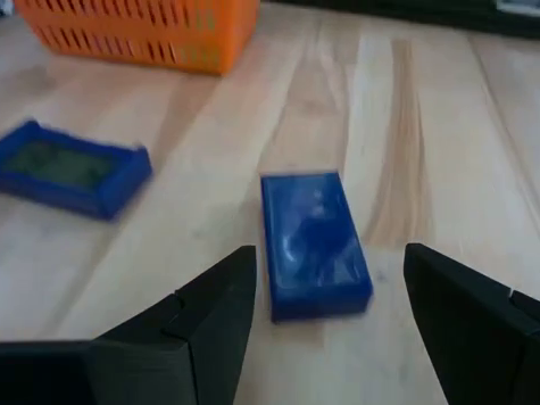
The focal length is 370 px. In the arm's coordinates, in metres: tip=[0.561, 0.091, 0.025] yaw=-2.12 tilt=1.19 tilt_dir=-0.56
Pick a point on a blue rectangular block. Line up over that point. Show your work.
Blue rectangular block: pixel (314, 241)
Spot straight below the gripper: (332, 307)
Gap right in the picture ≈ -0.006 m
Gap up in the picture ≈ 0.022 m
Picture right, in the arm's axes = (cos(yaw), sin(yaw)) = (cos(-2.12), sin(-2.12)) = (-0.522, -0.853)
Picture up, in the arm's axes = (-sin(yaw), cos(yaw)) = (0.853, -0.522)
Move = gap right × picture right + gap up × picture up = -0.006 × (-0.522, -0.853) + 0.022 × (0.853, -0.522) = (0.022, -0.006) m
Goal = tip + move = (0.561, 0.091) + (0.022, -0.006) = (0.583, 0.085) m
Length of the move = √(0.022² + (-0.006)²) = 0.023 m
Lined up before moving (within 0.02 m)? 0.023 ≥ 0.02, so no
